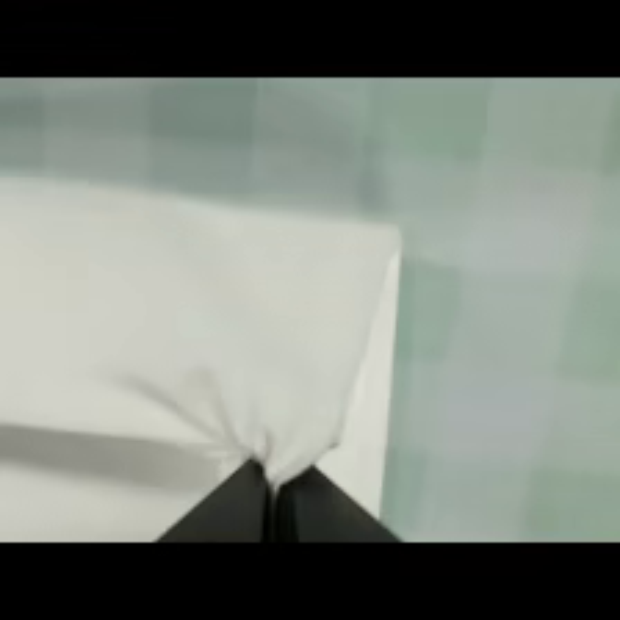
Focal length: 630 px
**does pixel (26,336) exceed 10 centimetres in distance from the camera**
yes

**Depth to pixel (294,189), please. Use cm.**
roughly 23.4 centimetres

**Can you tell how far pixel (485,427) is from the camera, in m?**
roughly 0.249 metres

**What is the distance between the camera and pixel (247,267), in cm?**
roughly 24.3 centimetres

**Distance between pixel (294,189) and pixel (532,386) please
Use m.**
roughly 0.117 metres

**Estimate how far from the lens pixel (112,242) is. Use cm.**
roughly 24.9 centimetres

